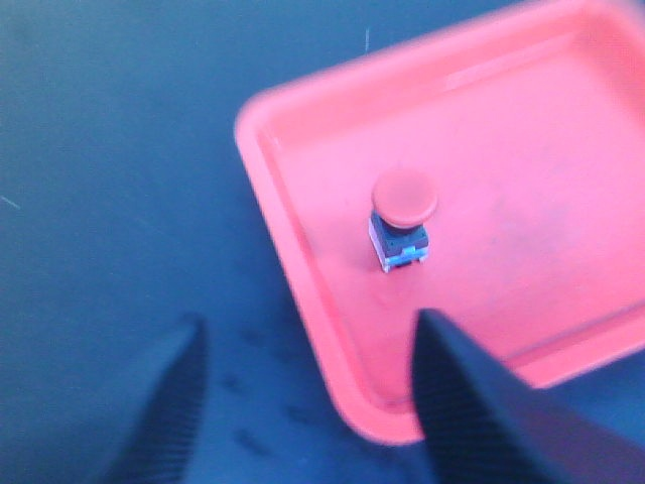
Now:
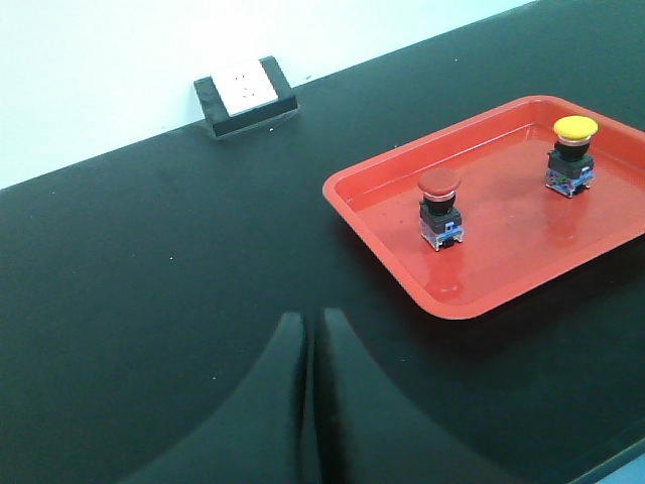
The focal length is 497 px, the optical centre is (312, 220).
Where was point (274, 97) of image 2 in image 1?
out of view
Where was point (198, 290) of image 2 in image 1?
[43, 273]
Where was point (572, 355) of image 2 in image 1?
out of view
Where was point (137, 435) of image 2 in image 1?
out of view
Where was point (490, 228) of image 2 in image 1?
[468, 242]
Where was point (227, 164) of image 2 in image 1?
[121, 33]
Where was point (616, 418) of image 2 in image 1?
out of view
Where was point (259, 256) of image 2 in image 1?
[138, 225]
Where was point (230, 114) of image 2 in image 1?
out of view
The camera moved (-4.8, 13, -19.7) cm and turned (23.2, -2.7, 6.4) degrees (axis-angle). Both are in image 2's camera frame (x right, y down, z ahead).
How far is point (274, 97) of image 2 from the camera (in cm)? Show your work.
Match in image 1: out of view, so can't triangulate
Depth ≈ 81.5 cm
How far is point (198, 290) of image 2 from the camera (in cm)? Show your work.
Match in image 1: (43, 273)
Lens distortion: small
Corrected for the turn = (43, 273) rotated by (-23.2, 2.7, -6.4) degrees = (55, 528)
Parallax in y = 528 - 290 = 238 px
Pixels from centre = 528 - 220 = 308 px
Depth = (focal length · move down - pixels from centre · move ahead) / parallax = (497 · 13 - 308 · (-19.7)) / 238 = (6461 - (-6067.6)) / 238 = 12528.6 / 238 = 52.6 cm
